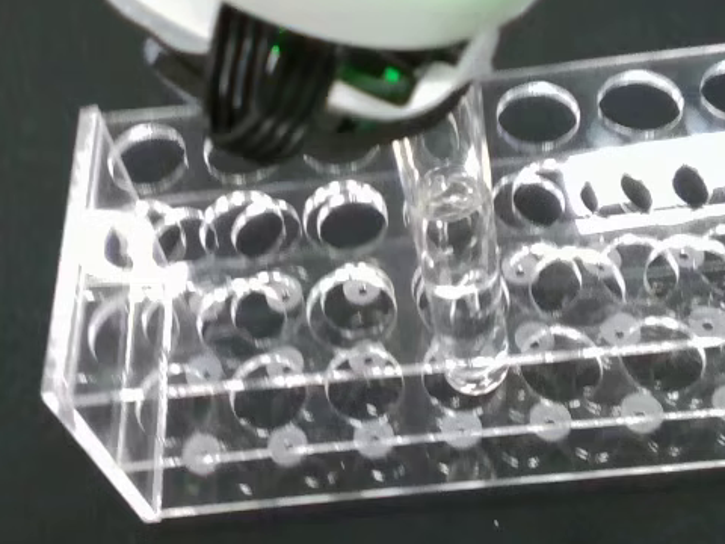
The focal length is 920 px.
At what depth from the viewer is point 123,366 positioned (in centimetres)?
21.7

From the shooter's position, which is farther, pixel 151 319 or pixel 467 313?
pixel 151 319

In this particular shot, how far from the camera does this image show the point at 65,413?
190 millimetres

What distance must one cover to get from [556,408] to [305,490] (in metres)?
0.071

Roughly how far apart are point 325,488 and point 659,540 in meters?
0.086

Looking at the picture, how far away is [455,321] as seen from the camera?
0.189m

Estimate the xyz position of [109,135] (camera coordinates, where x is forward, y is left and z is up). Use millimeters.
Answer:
(235, 65, 35)

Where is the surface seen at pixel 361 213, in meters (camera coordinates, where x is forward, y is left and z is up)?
(0.297, 0.000, 0.019)

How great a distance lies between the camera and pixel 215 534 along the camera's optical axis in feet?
0.808

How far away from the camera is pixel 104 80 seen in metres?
0.345

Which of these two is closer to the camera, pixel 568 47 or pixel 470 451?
pixel 470 451

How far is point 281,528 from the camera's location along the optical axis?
0.806 feet

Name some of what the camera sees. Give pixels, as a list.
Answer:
- clear acrylic test tube rack [345,401]

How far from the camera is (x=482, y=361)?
0.195 m

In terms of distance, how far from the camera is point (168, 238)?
263 millimetres

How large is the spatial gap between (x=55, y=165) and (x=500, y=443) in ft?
0.600

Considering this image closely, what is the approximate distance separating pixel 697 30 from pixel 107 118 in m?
0.214

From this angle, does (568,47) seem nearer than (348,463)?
No
